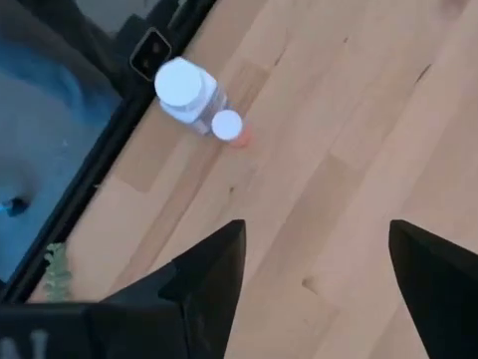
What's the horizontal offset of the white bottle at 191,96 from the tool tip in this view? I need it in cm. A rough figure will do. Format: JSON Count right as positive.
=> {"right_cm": -9}
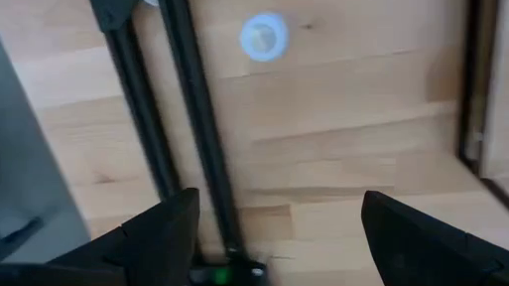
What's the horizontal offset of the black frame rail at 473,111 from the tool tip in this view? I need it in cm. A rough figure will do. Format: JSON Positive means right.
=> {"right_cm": 17}
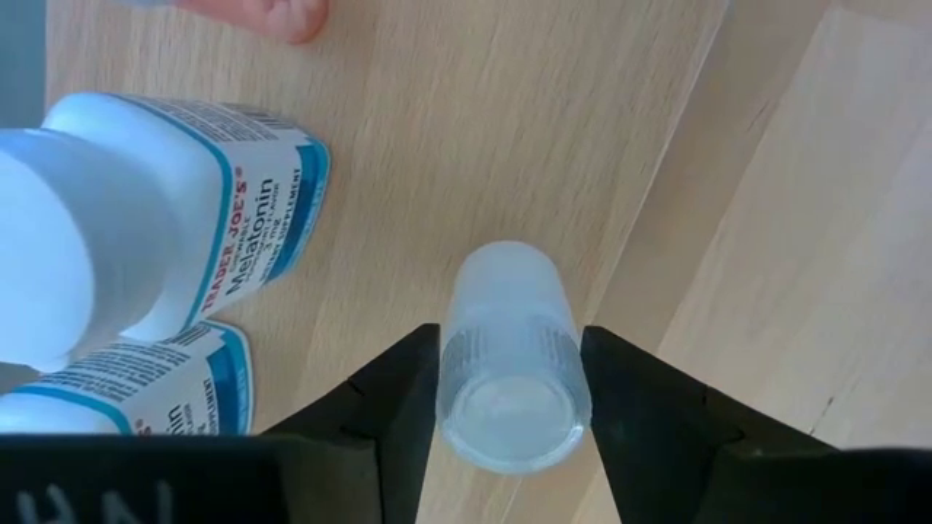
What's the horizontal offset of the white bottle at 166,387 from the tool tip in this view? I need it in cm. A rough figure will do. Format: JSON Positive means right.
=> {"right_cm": -10}
